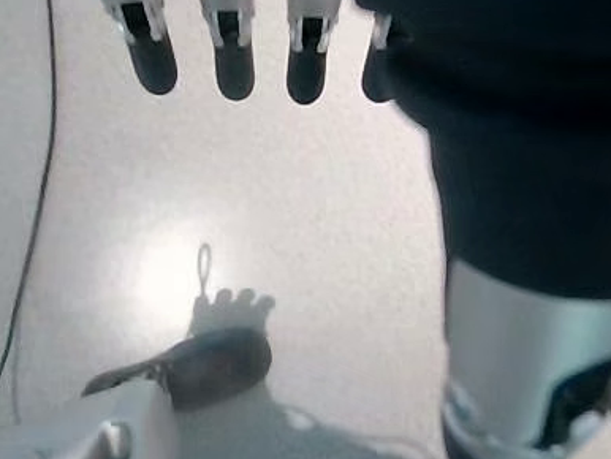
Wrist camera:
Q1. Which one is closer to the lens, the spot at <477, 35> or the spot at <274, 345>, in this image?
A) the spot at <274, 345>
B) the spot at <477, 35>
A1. B

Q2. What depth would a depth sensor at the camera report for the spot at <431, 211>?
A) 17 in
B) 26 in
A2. B

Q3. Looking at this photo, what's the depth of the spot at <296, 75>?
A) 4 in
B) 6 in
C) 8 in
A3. C

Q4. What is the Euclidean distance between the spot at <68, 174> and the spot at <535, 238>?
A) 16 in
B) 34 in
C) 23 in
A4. C

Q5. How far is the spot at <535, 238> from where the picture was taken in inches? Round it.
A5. 3 in

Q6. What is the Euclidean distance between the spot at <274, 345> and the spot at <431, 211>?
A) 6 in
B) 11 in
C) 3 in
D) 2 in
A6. B

